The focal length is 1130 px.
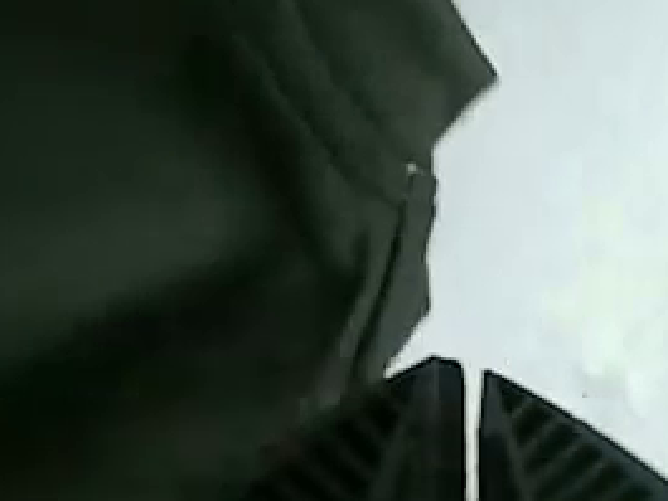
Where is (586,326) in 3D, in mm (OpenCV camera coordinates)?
(40, 12, 176)

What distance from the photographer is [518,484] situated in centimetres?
11.3

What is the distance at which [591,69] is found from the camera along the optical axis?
164mm

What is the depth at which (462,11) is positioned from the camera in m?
0.164

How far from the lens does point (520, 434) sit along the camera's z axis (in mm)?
121

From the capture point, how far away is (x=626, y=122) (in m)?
0.166

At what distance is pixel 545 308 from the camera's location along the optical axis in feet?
0.578

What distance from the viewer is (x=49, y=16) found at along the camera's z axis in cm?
16.0

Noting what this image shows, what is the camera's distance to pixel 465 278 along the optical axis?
0.176m

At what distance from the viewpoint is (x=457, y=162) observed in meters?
0.170
